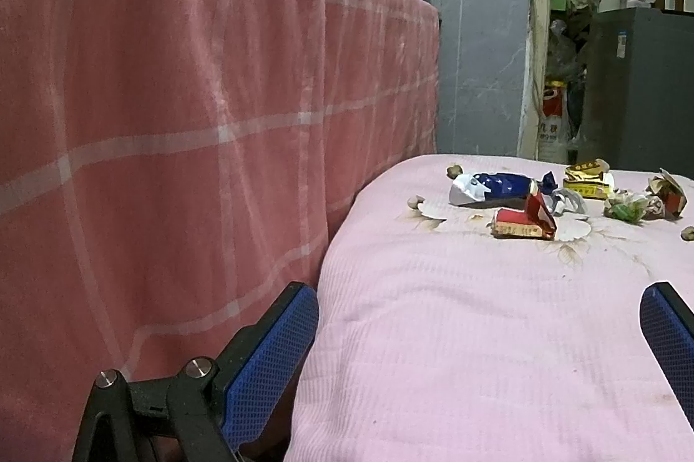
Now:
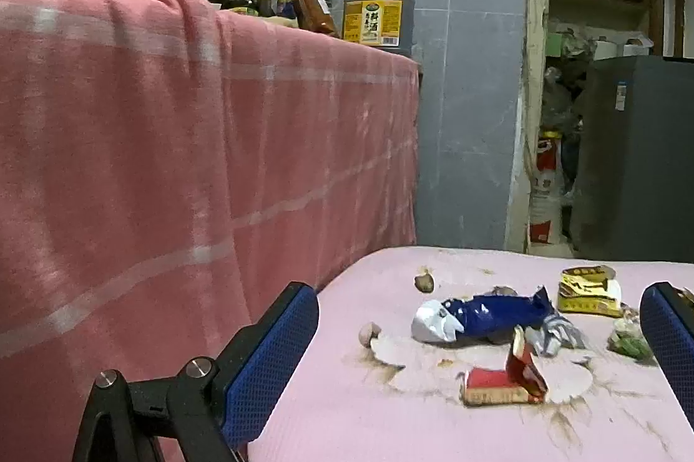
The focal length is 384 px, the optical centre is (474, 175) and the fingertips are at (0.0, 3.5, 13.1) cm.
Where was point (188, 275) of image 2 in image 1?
[293, 133]
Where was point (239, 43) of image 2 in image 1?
out of view
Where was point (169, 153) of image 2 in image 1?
[292, 42]
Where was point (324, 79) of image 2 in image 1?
[377, 11]
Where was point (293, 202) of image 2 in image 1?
[354, 103]
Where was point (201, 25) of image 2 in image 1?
out of view
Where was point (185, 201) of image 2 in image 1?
[297, 78]
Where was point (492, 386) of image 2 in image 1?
[515, 222]
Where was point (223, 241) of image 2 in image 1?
[318, 112]
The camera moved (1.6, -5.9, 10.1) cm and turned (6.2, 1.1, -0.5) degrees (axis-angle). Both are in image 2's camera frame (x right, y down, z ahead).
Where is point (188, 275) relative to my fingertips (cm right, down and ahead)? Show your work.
Match in image 1: (293, 133)
Lens distortion: too large to triangulate
Depth by eye ≈ 15.8 cm
Right of the camera ≈ -15.4 cm
Down from the camera ≈ 5.4 cm
Offset = (right, down, depth) − fingertips = (-15.4, 5.4, 15.8) − (0.0, 3.5, 13.1) = (-15.4, 1.9, 2.7) cm
Would closing now pinch that exact spot? no
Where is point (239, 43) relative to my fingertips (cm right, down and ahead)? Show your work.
Match in image 1: out of view, so can't triangulate
Depth by eye ≈ 19.0 cm
Right of the camera ≈ -14.2 cm
Down from the camera ≈ -8.0 cm
Offset = (right, down, depth) − fingertips = (-14.2, -8.0, 19.0) − (0.0, 3.5, 13.1) = (-14.2, -11.5, 5.9) cm
Would closing now pinch that exact spot? no
